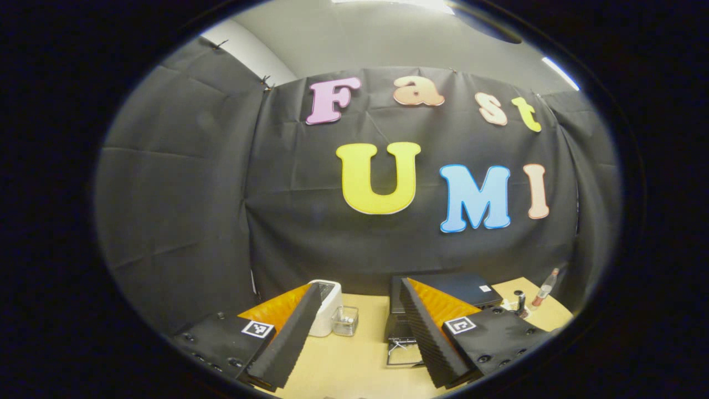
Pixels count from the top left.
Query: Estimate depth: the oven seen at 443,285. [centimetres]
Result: The camera is 47.0 cm from the oven seen at 443,285.
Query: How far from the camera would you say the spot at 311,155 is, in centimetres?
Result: About 77.8 cm.
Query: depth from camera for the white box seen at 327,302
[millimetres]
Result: About 475 mm.
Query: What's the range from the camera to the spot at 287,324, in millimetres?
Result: Roughly 74 mm from the viewpoint.
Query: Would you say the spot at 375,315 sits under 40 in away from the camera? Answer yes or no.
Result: Yes
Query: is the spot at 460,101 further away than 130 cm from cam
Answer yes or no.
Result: No
